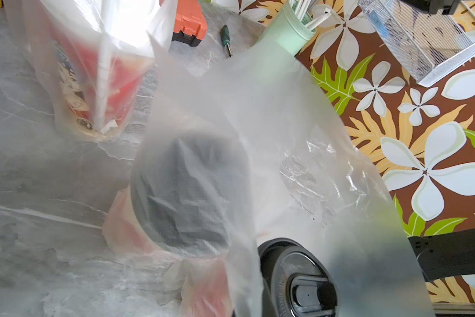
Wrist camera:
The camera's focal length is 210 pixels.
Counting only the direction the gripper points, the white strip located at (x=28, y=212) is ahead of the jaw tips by 11 centimetres.
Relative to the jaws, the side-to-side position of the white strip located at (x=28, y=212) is 23 centimetres left.
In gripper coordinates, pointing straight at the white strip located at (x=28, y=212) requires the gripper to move down.
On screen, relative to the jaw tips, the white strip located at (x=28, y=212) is higher.
